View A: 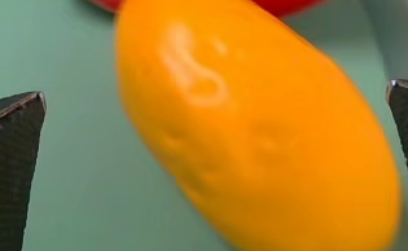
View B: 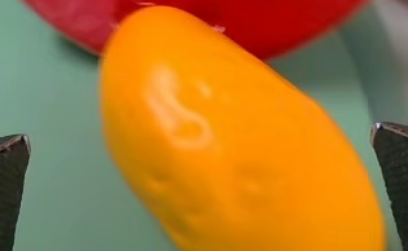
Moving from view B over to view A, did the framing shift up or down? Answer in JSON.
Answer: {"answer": "down"}
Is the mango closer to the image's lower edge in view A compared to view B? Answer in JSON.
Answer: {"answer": "no"}
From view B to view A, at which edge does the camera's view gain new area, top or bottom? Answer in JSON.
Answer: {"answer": "bottom"}
